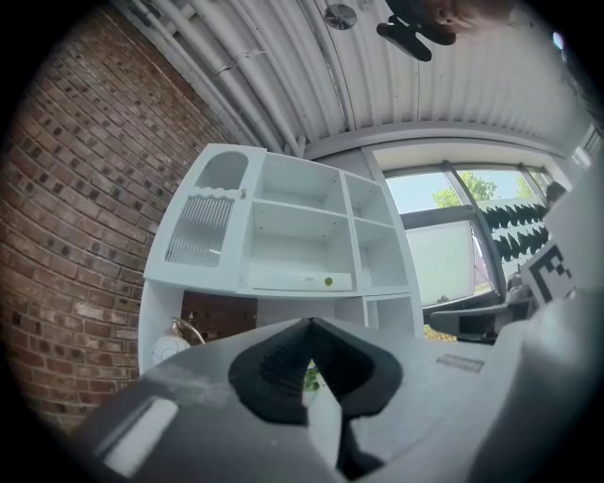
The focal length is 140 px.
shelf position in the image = <297, 210>
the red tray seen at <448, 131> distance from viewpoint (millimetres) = not found
